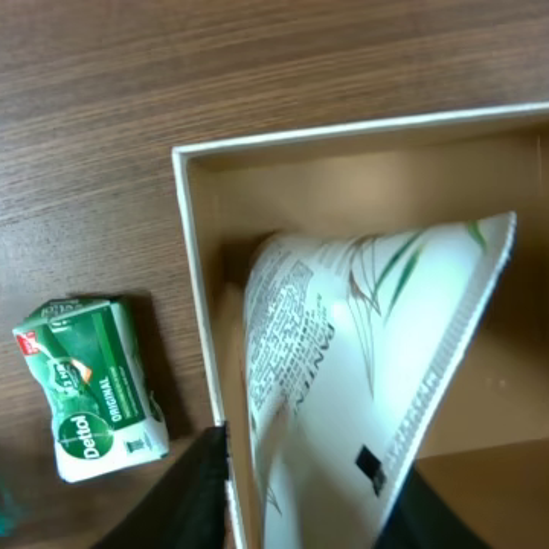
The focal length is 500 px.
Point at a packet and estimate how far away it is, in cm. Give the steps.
Pixel: (75, 336)
Endpoints: (64, 300), (118, 468)
Size in the image = sqrt((118 - 64)**2 + (468 - 300)**2) = 176 px
Real size ~ 9.2 cm
Depth = focal length * real size / size in the image = 500 * 9.2 / 176 = 26.1 cm
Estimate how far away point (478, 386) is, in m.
0.290
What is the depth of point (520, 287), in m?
0.282
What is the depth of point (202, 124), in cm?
25.9
